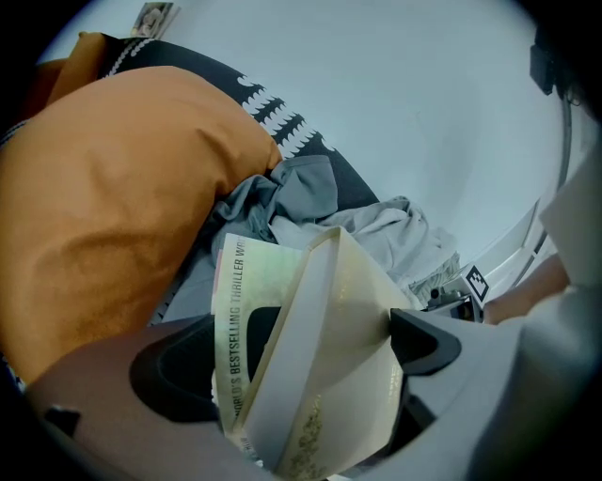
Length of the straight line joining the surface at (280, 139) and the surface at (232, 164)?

Around 19.0 centimetres.

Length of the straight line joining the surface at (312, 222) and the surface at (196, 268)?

Around 23.3 centimetres.

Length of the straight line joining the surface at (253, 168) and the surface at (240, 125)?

Around 7.1 centimetres.

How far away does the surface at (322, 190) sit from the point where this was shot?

Around 31.7 centimetres.

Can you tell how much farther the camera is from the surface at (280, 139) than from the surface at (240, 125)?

Around 12.5 centimetres.

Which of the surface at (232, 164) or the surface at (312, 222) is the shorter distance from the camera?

The surface at (232, 164).

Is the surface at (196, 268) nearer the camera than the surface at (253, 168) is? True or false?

True.

